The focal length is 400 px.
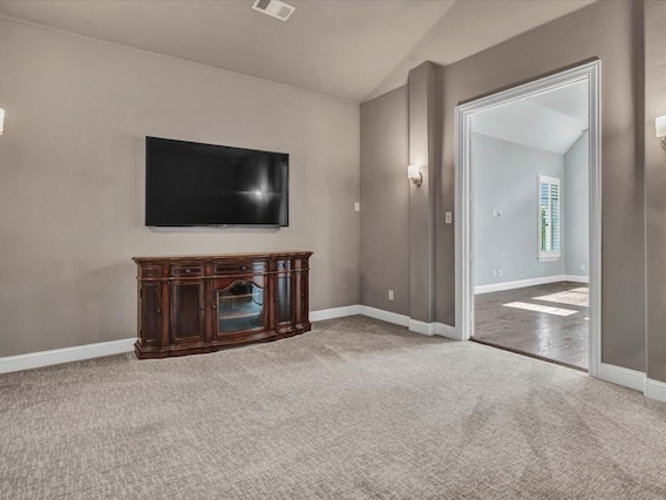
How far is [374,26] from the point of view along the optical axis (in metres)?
4.22

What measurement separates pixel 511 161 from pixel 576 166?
7.15 feet

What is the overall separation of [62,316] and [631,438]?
4.43 meters

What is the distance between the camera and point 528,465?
1983mm

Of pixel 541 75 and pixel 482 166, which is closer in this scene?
pixel 541 75

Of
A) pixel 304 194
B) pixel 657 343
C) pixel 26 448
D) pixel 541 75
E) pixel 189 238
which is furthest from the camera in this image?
pixel 304 194

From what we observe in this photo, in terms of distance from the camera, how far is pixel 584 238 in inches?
348

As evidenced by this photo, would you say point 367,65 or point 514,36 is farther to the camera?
point 367,65

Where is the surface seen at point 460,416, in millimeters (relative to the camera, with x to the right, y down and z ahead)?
(814, 1060, 2538)

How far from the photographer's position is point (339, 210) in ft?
18.0

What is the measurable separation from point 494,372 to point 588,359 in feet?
3.04

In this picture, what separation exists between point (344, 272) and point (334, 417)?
309cm

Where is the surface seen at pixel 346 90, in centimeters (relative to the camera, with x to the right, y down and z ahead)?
(18, -211, 531)

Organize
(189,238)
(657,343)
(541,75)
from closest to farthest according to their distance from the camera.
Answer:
(657,343) → (541,75) → (189,238)

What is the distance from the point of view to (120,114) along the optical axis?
394cm

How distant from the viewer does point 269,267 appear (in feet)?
14.2

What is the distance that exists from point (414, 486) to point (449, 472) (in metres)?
0.22

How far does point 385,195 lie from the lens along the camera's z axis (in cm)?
526

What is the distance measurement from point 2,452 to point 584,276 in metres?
9.96

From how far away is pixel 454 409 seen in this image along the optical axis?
2641 millimetres

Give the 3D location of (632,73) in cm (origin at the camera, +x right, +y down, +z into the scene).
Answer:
(223, -131, 293)

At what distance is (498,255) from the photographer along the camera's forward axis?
7823mm

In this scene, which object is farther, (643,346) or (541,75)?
(541,75)
